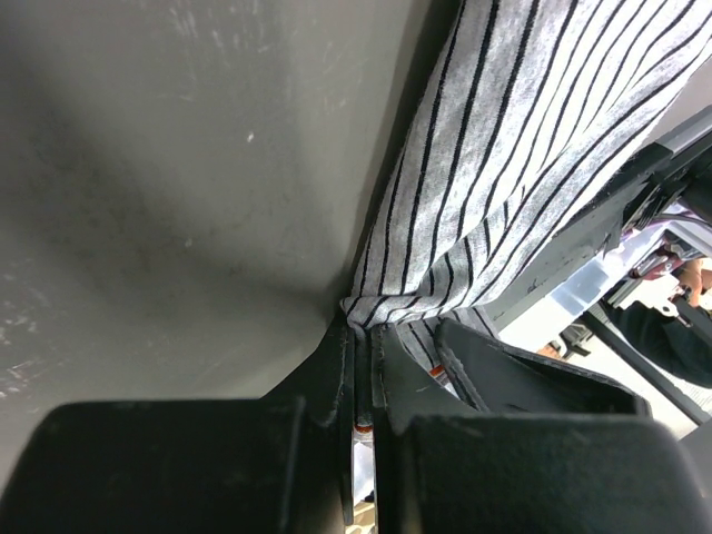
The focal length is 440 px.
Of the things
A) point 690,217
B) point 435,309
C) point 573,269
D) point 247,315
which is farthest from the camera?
point 690,217

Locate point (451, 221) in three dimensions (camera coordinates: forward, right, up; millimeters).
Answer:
(116, 24, 12)

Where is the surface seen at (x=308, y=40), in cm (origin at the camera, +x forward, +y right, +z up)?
(6.5, -0.8, 3.4)

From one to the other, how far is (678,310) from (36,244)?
1439 millimetres

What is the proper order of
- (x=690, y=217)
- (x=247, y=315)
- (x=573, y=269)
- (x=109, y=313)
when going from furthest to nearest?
(x=690, y=217) > (x=573, y=269) > (x=247, y=315) > (x=109, y=313)

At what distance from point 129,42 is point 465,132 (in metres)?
0.068

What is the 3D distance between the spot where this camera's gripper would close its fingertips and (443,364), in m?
0.031

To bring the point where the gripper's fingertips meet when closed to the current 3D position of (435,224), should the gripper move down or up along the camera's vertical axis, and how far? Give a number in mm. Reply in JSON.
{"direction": "up", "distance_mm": 31}

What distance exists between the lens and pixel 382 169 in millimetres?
101

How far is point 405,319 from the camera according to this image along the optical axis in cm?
14.7

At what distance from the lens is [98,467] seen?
31 mm

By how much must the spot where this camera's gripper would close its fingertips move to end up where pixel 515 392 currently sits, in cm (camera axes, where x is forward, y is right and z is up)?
(0.2, 5.3, -2.4)

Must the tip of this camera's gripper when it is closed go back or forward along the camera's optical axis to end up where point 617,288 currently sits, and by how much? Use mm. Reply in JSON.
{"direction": "forward", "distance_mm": 1073}

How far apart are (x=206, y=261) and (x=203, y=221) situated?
1.1cm

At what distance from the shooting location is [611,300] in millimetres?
1249

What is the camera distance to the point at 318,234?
104 mm

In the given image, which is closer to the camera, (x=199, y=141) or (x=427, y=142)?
(x=199, y=141)

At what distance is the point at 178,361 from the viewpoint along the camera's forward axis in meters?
0.104

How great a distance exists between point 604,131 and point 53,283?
5.39 inches

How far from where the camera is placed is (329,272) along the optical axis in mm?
121

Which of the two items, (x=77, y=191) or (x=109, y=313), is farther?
(x=109, y=313)

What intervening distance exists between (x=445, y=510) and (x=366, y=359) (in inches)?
2.99

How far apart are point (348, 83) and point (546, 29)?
0.042 meters

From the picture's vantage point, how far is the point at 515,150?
0.106 metres

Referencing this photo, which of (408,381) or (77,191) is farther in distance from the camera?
(408,381)

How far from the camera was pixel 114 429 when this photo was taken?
0.033 m

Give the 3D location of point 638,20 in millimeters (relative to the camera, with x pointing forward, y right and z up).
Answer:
(99, 63, 57)
